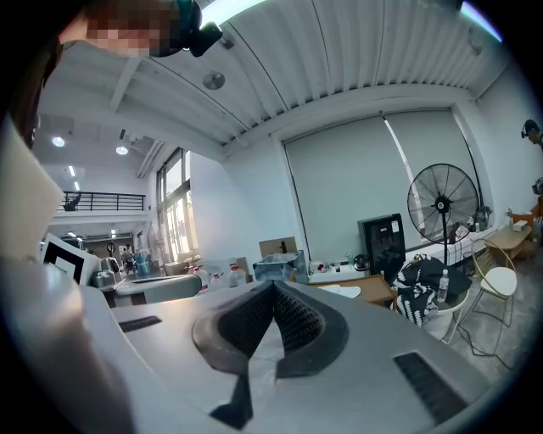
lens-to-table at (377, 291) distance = 61 cm
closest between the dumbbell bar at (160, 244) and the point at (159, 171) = no dumbbell bar in this image
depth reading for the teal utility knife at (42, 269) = not in the image
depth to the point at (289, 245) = 182 cm
